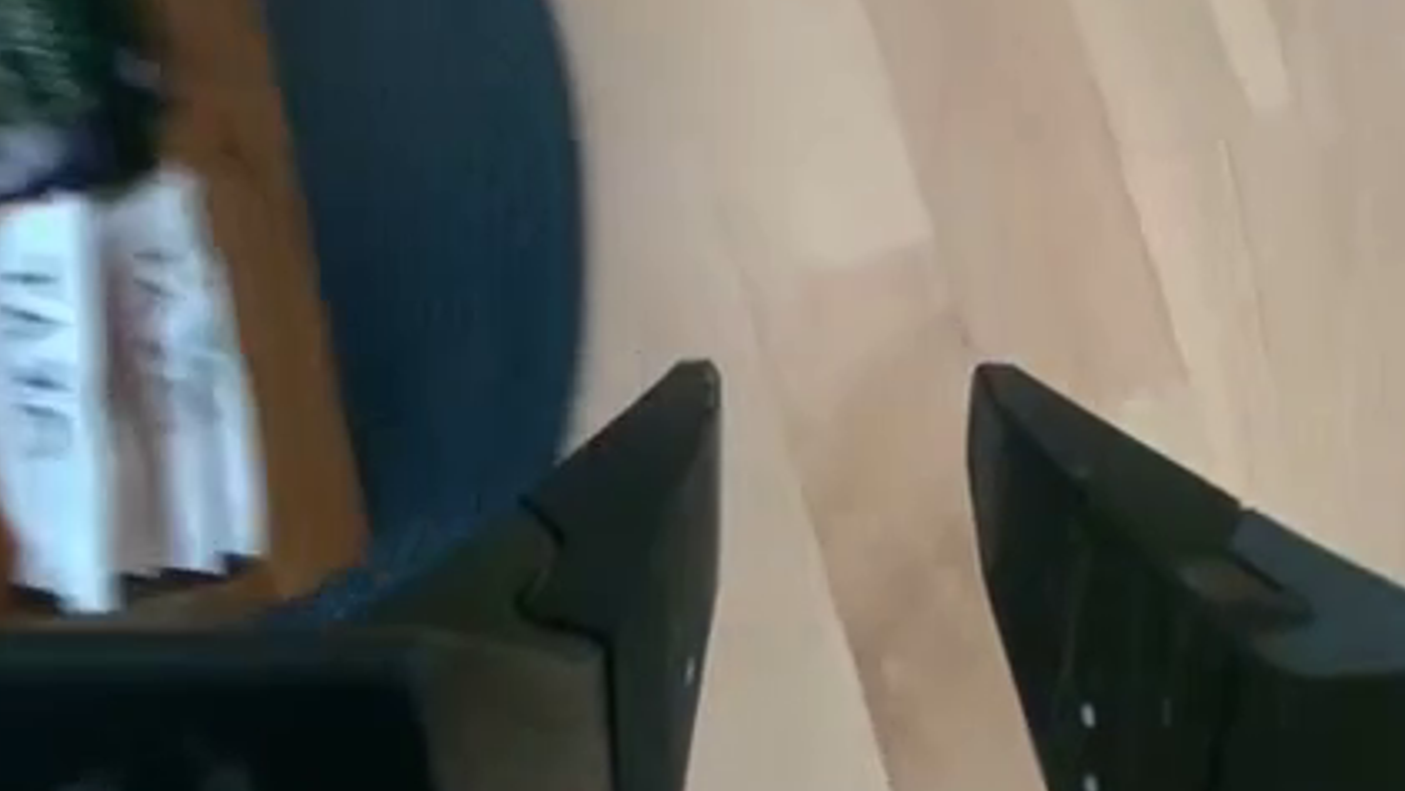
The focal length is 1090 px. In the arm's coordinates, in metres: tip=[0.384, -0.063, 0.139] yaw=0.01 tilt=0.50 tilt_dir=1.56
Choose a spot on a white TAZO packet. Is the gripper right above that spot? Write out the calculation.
White TAZO packet: pixel (31, 272)
Going straight down, the gripper lands at: (784, 430)
Error right in the picture ≈ -0.132 m
Error up in the picture ≈ 0.025 m
Picture right, in the arm's axes = (cos(yaw), sin(yaw)) = (cos(0.01), sin(0.01)) = (1.000, 0.010)
Picture up, in the arm's axes = (-sin(yaw), cos(yaw)) = (-0.010, 1.000)
Move = error right × picture right + error up × picture up = -0.132 × (1.000, 0.010) + 0.025 × (-0.010, 1.000) = (-0.132, 0.024) m
Target = tip + move = (0.384, -0.063) + (-0.132, 0.024) = (0.252, -0.039) m
Length of the move = √((-0.132)² + 0.024²) = 0.134 m
Lined up (within 0.02 m)? 0.134 ≥ 0.02, so no
